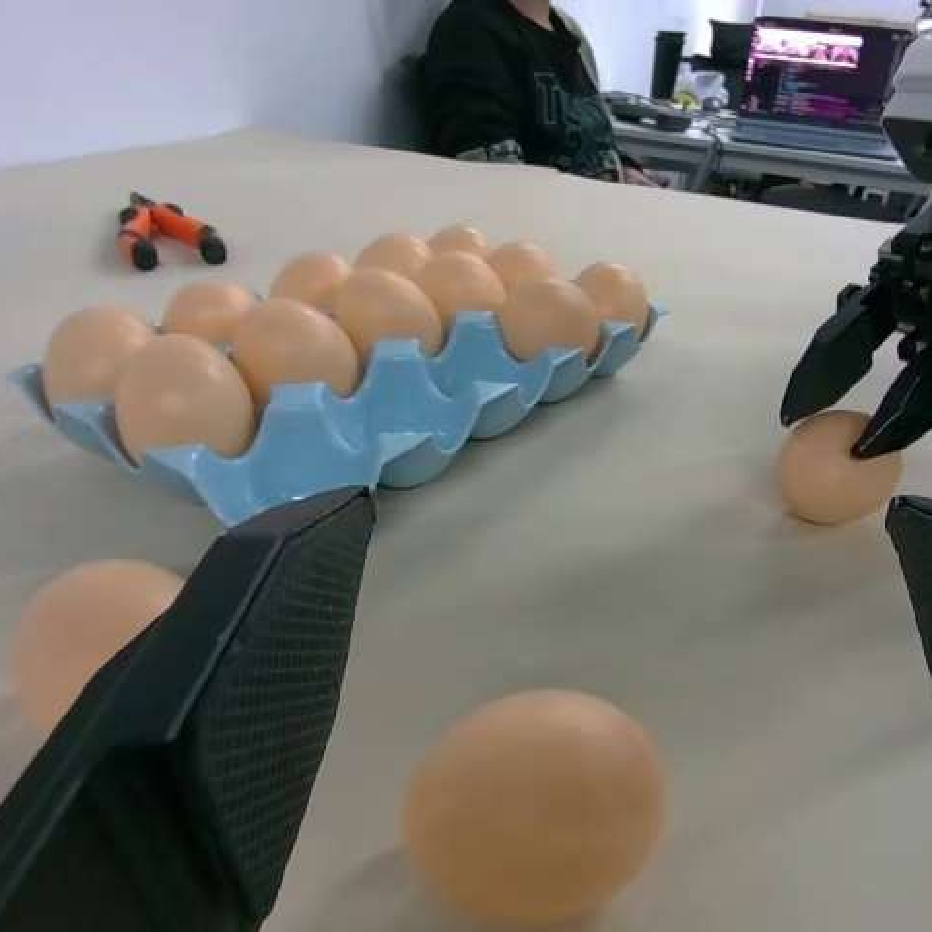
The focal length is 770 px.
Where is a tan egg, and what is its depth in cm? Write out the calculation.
Location: (534, 806)
Edges: (448, 898), (629, 716)
Size in pixels = √((629 - 448)² + (898 - 716)²) = 257 px
Physical size ≈ 4.7 cm
Distance from the camera = focal length · physical size / size in pixels = 770 · 4.7 / 257 = 14.1 cm
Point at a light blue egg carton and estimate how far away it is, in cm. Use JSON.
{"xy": [393, 435], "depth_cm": 25.5}
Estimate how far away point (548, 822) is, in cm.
13.4
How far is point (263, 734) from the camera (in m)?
0.07
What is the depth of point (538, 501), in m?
0.28
